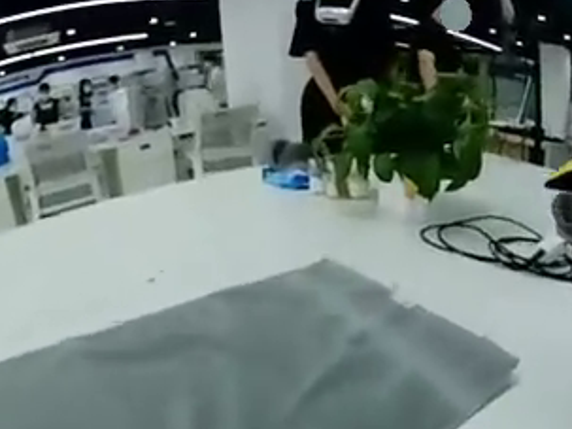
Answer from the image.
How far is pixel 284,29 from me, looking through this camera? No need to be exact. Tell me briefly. Looking through the camera, pixel 284,29 is about 3.1 m away.
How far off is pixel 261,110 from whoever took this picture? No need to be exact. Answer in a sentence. Relative to the camera, pixel 261,110 sits at a depth of 3.4 m.
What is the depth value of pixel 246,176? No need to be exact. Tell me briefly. The depth of pixel 246,176 is 1.2 m.
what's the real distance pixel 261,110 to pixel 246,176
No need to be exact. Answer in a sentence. Taking depth into account, pixel 261,110 and pixel 246,176 are 2.4 m apart.
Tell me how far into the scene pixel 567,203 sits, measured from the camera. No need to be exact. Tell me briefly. Measured from the camera, pixel 567,203 is 0.7 m away.
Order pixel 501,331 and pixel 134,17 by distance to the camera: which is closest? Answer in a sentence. In this photo, of pixel 501,331 and pixel 134,17, the one closer to the camera is pixel 501,331.
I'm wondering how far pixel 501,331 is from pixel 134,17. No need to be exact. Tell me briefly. The estimated distance from pixel 501,331 to pixel 134,17 is 6.7 m.
